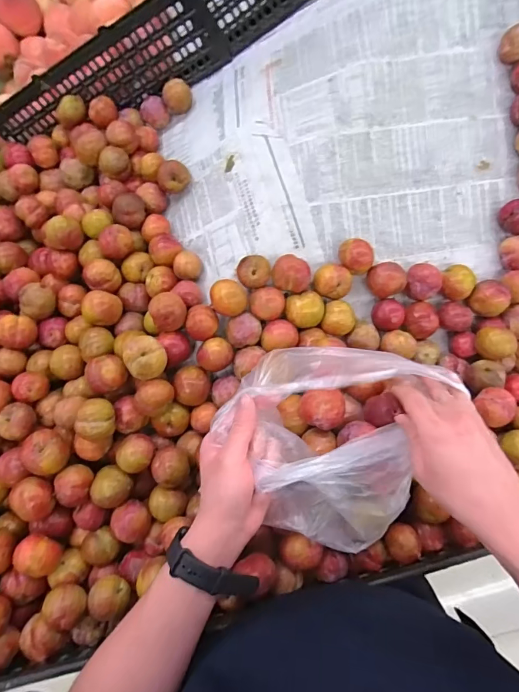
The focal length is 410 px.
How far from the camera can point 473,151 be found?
1.780 ft

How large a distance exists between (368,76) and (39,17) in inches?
27.24

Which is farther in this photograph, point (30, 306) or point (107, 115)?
point (107, 115)

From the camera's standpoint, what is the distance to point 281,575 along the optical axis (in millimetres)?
454

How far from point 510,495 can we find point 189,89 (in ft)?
2.191

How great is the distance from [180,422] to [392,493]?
0.832 feet

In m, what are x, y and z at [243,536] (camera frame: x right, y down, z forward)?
(-0.014, 0.170, 0.363)

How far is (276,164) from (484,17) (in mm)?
333

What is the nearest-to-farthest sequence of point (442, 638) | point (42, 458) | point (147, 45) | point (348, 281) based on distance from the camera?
1. point (442, 638)
2. point (42, 458)
3. point (348, 281)
4. point (147, 45)

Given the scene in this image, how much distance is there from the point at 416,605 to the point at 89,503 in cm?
36.2

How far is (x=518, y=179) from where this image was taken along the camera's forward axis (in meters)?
0.555

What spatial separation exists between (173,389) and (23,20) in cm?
81.1

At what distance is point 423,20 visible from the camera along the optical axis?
519 mm

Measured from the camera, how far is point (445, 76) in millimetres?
529

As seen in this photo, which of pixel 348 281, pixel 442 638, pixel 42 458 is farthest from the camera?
pixel 348 281

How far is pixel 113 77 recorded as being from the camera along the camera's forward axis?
625 millimetres

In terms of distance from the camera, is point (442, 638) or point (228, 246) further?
point (228, 246)

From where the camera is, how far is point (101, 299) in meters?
0.509

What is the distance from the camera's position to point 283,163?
1.742 ft

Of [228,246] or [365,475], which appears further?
[228,246]

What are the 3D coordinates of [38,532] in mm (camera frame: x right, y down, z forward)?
(-251, 212, 463)

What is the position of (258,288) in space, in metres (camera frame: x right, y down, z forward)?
(-0.001, -0.071, 0.503)

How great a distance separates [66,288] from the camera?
554mm
